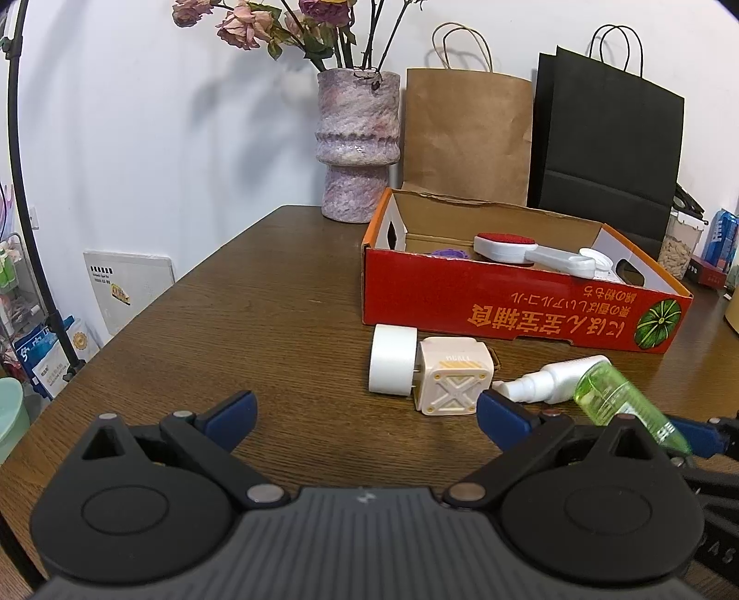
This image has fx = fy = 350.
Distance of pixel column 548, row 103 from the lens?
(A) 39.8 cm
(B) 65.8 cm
A
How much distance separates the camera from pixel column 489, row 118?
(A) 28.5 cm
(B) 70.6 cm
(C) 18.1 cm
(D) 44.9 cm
D
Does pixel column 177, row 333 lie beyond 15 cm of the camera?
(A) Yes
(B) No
A
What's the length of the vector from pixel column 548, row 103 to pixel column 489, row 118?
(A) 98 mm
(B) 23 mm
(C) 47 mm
A
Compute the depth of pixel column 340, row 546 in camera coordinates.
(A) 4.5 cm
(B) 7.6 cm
A
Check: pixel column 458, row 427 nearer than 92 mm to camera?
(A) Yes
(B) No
B
